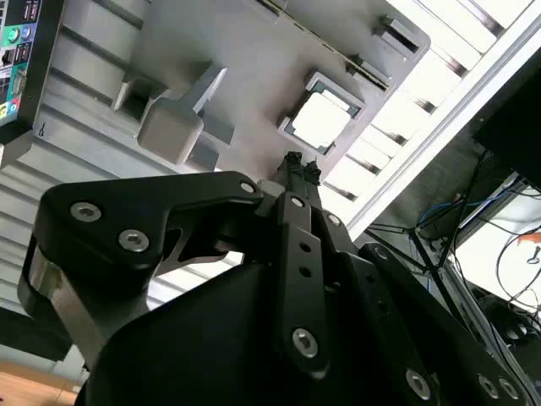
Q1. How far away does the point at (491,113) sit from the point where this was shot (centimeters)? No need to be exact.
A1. 117 cm.

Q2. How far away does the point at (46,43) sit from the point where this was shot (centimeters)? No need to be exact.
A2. 28 cm.

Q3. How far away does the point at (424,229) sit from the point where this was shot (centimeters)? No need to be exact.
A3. 140 cm.

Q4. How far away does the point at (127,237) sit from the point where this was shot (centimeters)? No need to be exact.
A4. 7 cm.

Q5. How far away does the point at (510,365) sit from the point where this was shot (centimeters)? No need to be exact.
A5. 92 cm.

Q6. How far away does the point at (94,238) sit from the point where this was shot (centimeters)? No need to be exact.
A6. 7 cm.

